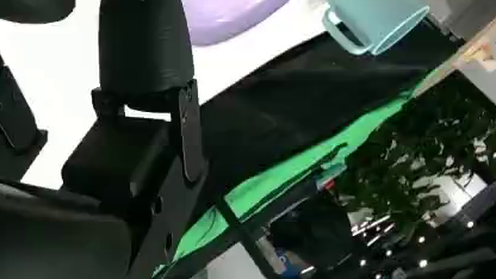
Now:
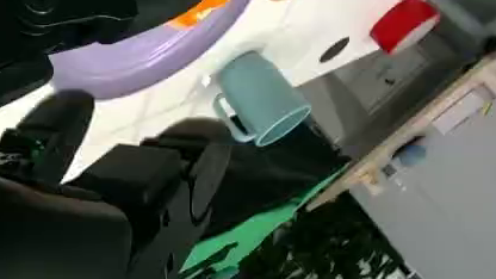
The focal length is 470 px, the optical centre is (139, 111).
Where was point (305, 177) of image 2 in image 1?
[415, 68]
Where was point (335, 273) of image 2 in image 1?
[445, 155]
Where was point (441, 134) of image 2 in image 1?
out of view
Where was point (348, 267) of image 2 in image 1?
[460, 148]
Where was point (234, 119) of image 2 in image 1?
[343, 30]
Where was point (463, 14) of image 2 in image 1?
out of view
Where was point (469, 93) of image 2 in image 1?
out of view
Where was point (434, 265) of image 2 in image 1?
out of view
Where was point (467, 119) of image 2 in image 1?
out of view
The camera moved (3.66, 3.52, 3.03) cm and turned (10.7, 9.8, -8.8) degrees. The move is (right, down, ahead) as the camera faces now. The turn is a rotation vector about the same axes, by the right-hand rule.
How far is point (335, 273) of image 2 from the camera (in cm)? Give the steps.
In image 1: (445, 155)
Lens distortion: small
Corrected for the turn = (445, 155) rotated by (-10.7, -9.8, 8.8) degrees = (335, 277)
Shift in y = 277 - 273 = 4 px, too small to triangulate
Estimated depth: about 398.9 cm
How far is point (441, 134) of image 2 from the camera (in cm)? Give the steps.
In image 1: out of view, so can't triangulate
Estimated depth: about 204.4 cm
